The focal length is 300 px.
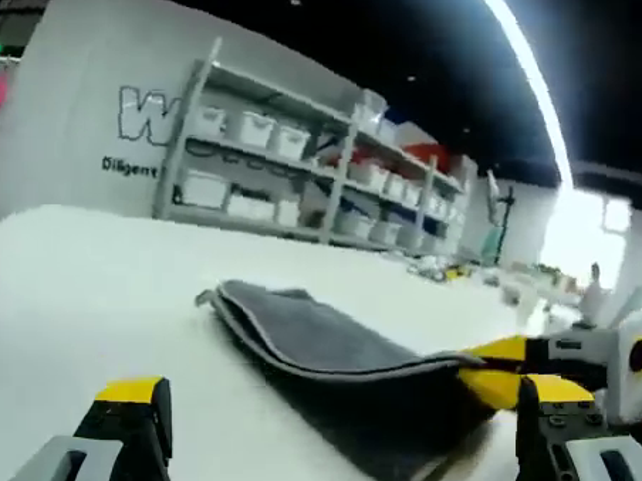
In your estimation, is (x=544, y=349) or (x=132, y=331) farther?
(x=132, y=331)

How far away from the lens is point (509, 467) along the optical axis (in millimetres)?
162

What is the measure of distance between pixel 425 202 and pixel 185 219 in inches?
113.71

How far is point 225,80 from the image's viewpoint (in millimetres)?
2144

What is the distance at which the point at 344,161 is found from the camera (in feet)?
9.066

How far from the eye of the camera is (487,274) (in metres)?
1.483

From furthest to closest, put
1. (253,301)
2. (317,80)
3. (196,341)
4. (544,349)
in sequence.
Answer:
(317,80) > (253,301) > (196,341) > (544,349)

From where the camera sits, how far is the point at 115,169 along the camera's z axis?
207.9 centimetres

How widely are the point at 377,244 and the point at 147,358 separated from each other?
3.307 meters

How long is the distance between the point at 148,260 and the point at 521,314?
103.1 cm

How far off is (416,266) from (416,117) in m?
3.589

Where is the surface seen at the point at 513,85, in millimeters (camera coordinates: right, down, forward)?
(2163, -1800, 2595)

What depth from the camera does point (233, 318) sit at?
30.8 cm

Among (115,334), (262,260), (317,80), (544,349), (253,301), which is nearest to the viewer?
(544,349)

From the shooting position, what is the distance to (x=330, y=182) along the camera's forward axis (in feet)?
11.090

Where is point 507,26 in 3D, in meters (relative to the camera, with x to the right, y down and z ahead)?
(1.283, -1.539, 1.413)

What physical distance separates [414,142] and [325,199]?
1984 mm

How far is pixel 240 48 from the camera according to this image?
2522 mm

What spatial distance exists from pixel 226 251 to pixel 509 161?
551.7 cm

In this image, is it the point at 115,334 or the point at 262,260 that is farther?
the point at 262,260

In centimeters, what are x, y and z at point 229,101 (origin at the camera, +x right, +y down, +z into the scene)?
(-87.1, -130.2, 252.9)

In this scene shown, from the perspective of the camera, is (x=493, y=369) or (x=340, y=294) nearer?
(x=493, y=369)

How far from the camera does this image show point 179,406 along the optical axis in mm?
183
